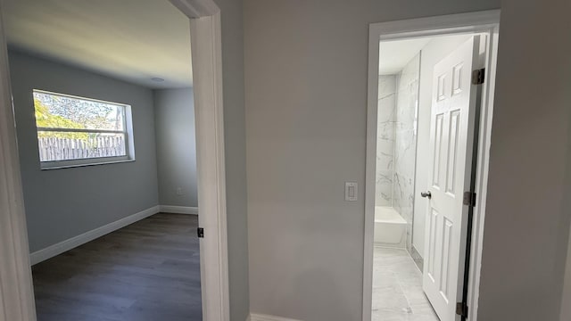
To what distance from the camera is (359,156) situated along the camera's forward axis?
157cm

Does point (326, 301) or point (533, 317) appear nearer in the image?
point (533, 317)

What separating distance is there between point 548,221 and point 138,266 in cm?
354

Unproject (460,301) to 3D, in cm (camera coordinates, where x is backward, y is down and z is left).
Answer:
(-167, 99, -123)

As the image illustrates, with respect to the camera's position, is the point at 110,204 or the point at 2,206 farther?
the point at 110,204

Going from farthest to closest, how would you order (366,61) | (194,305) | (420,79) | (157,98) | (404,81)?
(157,98) > (404,81) > (420,79) > (194,305) > (366,61)

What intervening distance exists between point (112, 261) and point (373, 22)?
377 cm

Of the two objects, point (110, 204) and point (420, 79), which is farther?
point (110, 204)

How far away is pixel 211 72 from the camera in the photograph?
1.25 m

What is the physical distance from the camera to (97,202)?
145 inches

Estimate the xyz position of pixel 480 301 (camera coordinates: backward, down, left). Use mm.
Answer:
(-667, 395, -545)

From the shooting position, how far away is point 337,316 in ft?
5.56

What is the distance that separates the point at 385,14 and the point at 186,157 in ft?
14.0

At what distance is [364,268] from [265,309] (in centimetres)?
80

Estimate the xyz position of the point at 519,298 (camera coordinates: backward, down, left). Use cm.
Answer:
(-51, 30, -50)

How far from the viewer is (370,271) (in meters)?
1.62

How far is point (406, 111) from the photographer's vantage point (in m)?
3.46

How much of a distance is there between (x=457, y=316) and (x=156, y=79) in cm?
470

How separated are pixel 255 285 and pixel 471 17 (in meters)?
2.21

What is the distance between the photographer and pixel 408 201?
129 inches

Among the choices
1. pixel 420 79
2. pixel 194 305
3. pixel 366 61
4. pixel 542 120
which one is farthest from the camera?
pixel 420 79

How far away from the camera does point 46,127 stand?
10.1 ft

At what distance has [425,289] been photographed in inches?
87.7
